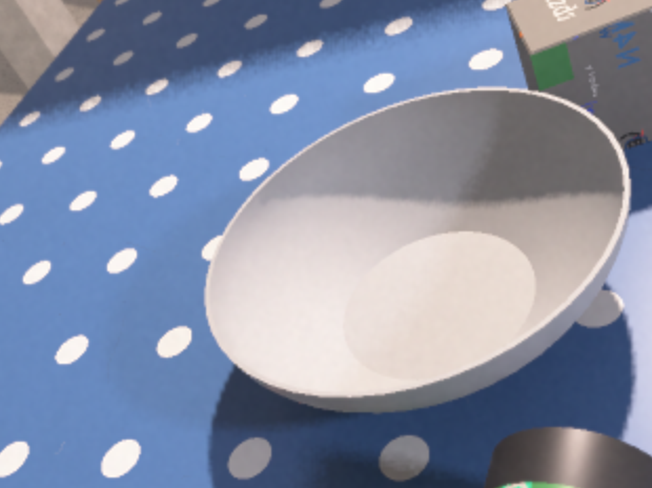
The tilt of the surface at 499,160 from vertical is 45 deg.
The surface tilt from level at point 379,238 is 34 deg.
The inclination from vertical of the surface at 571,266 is 52 deg.
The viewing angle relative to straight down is 54 deg.
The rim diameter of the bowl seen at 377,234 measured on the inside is 0.141m.
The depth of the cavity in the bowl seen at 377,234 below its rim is 0.040m.
